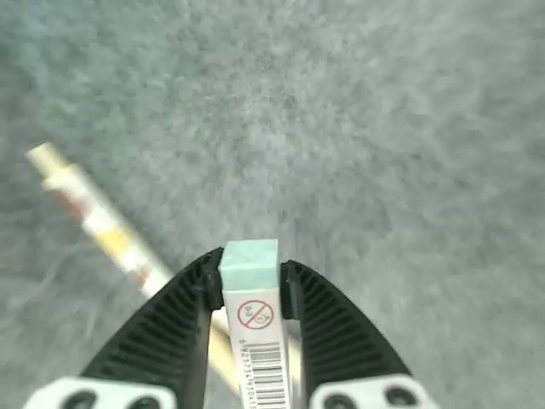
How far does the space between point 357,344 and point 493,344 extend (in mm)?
129

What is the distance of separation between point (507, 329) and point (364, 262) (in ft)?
0.258

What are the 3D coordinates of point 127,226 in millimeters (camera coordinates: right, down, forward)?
(-62, 9, 156)

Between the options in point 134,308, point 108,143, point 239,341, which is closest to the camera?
point 239,341

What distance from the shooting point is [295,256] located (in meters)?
0.164

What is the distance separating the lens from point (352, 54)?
138 millimetres

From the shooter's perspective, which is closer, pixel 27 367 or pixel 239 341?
pixel 239 341

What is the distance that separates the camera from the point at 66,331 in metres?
0.171

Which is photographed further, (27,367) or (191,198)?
(27,367)

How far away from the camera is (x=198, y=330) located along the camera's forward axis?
0.097m

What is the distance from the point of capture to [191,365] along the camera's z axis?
8.4 cm

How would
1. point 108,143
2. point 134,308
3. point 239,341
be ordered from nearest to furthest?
point 239,341 < point 108,143 < point 134,308

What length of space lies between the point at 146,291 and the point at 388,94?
127 mm

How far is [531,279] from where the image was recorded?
0.565 ft

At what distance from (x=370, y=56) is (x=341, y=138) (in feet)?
0.100

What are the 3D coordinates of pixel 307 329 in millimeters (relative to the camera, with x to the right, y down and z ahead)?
(7, 31, 97)

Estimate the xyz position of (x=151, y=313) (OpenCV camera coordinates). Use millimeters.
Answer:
(-33, 28, 98)

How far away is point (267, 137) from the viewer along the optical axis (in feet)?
0.481

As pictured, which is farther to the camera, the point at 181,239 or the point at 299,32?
the point at 181,239

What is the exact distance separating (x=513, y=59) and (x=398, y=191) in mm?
62

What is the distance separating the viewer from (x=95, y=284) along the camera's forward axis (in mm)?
164

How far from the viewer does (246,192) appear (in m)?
0.154

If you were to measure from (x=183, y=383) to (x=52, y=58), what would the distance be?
0.120 metres
